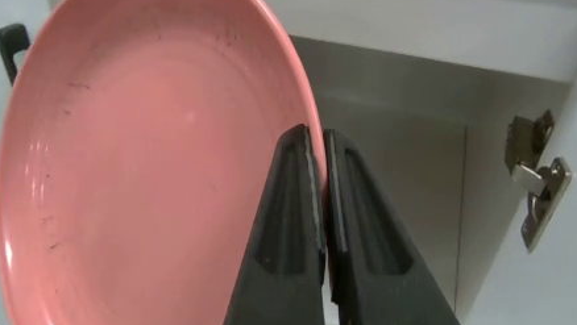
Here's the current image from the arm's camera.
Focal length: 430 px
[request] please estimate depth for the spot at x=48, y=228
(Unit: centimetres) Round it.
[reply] The spot at x=48, y=228 sits about 20 cm away.
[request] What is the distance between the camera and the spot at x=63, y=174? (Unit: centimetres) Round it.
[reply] About 20 cm.
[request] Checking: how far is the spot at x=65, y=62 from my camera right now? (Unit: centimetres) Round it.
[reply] 19 cm, roughly.
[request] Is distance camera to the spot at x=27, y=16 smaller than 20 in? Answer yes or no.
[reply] Yes.
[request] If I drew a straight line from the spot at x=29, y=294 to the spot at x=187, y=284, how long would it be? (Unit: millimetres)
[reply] They're about 84 mm apart.
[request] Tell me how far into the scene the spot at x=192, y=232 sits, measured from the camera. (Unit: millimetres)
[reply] Estimated at 172 mm.
